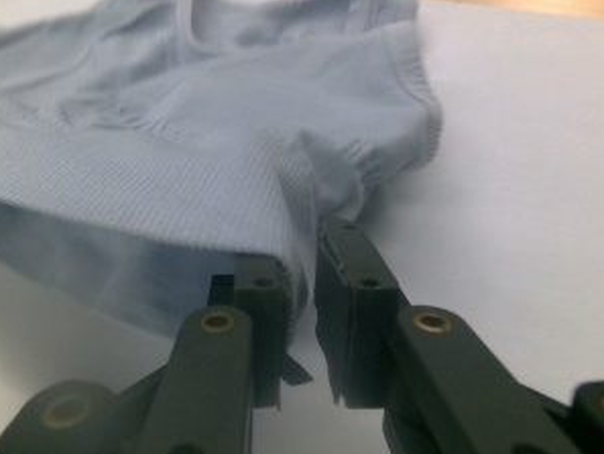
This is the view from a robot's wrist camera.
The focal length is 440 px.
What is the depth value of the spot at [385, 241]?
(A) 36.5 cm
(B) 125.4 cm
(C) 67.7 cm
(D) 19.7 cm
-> D
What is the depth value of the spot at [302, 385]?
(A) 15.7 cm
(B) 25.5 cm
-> A
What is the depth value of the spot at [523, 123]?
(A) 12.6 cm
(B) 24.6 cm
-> B
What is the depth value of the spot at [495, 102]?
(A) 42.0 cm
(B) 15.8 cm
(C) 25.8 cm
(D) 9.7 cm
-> C
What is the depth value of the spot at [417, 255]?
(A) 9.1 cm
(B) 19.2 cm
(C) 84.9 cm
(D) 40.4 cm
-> B
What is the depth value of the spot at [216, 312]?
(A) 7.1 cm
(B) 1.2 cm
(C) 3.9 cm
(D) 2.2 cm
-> A
